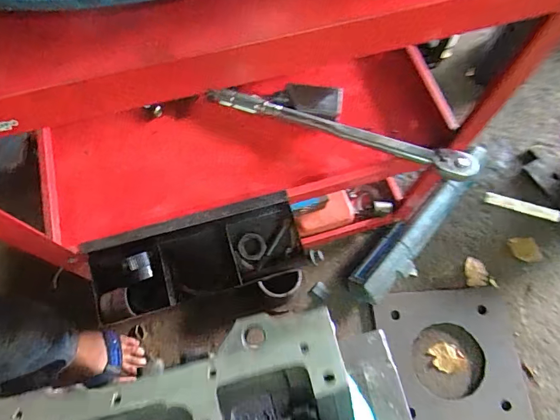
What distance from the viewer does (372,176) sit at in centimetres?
61.0

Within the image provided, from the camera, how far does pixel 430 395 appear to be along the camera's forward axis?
0.849 metres

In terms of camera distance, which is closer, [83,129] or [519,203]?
[83,129]

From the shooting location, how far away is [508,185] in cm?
103.3

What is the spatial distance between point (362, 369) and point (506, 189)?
701mm

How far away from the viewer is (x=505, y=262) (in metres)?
0.965

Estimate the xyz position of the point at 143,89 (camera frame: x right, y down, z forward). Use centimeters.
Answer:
(-10.7, -9.4, 31.1)

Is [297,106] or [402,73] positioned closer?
[297,106]

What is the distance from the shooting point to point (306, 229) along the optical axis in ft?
2.858

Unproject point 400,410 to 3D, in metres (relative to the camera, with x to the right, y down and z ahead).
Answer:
(0.170, 0.283, 0.560)

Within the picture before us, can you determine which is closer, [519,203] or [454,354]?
[454,354]

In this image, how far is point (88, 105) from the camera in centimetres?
31.2

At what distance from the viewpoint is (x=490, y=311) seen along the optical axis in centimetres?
90.5

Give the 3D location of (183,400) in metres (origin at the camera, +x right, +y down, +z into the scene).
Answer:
(-0.067, 0.132, 0.274)

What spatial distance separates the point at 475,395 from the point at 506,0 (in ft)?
2.579

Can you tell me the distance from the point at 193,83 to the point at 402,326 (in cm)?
76.1

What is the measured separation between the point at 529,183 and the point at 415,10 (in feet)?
2.989

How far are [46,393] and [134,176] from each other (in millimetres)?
419

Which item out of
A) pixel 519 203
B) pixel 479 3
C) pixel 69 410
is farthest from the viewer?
pixel 519 203

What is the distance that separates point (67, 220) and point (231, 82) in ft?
1.424

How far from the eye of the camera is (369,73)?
0.716 metres

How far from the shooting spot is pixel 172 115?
2.218ft

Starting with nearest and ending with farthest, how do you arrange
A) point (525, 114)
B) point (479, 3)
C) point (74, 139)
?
point (479, 3) → point (74, 139) → point (525, 114)
